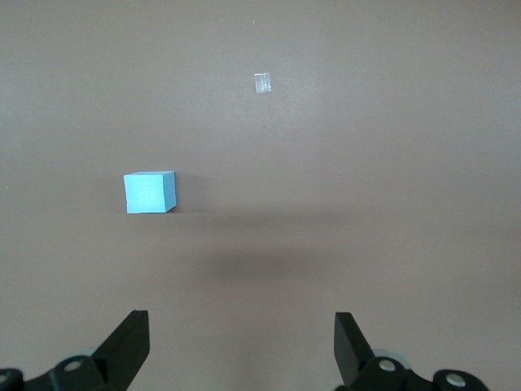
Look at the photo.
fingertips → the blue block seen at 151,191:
370 mm
